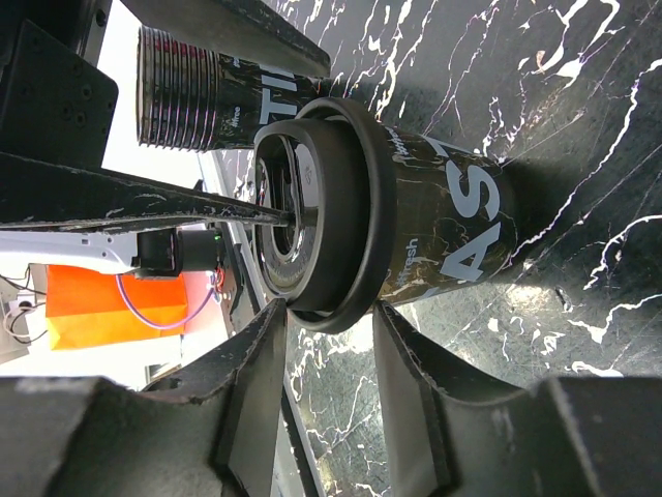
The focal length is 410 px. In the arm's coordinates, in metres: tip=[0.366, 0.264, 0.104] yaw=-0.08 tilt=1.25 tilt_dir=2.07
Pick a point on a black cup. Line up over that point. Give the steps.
Black cup: pixel (408, 217)
Where the gripper would land: (330, 305)
Gap right in the picture ≈ 0.029 m
Gap up in the picture ≈ 0.029 m
Picture right, in the arm's axes = (cos(yaw), sin(yaw)) = (cos(-0.08), sin(-0.08)) = (0.997, -0.080)
Picture up, in the arm's axes = (-sin(yaw), cos(yaw)) = (0.080, 0.997)
Move = gap right × picture right + gap up × picture up = 0.029 × (0.997, -0.080) + 0.029 × (0.080, 0.997) = (0.031, 0.027) m
Goal = tip + move = (0.366, 0.264) + (0.031, 0.027) = (0.397, 0.291) m
Distance to move = √(0.031² + 0.027²) = 0.041 m
Lined up before the move (within 0.02 m)? 0.041 ≥ 0.02, so no
